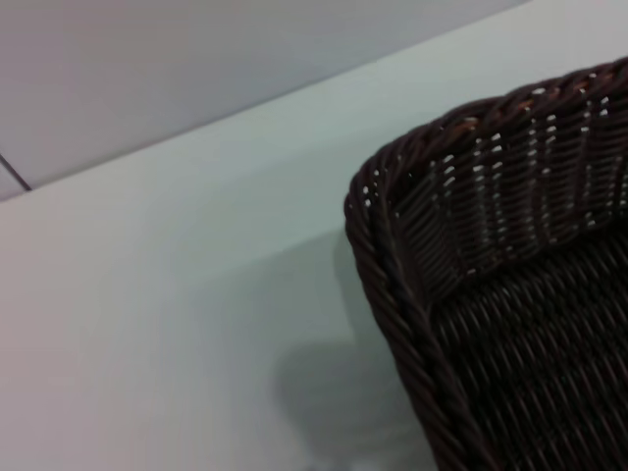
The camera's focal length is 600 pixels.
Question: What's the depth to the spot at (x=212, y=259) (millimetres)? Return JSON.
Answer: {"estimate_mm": 454}

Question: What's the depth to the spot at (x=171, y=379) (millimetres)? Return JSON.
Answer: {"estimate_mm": 408}

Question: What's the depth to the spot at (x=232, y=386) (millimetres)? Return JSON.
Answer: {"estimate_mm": 399}

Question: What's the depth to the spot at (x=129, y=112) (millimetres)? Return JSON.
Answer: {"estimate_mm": 487}

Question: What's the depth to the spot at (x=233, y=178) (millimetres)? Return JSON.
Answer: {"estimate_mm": 494}

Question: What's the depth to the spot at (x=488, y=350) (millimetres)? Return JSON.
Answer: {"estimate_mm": 380}

